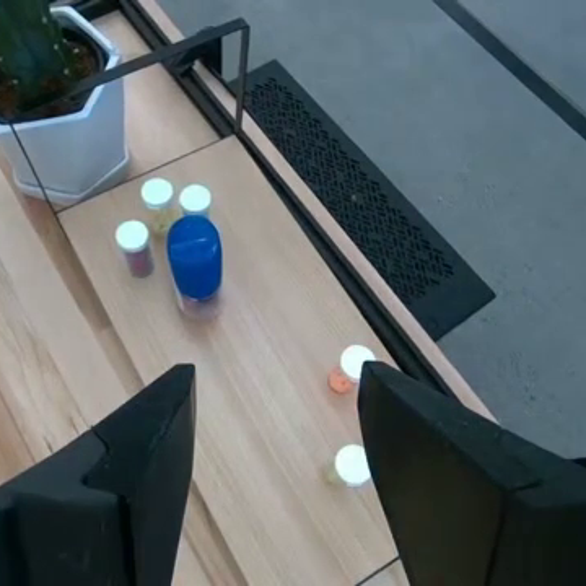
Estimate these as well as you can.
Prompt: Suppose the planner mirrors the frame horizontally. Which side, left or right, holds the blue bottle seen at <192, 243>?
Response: right

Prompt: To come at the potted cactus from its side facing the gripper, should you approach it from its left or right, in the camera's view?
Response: right

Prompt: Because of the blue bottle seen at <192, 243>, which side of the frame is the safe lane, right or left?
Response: right

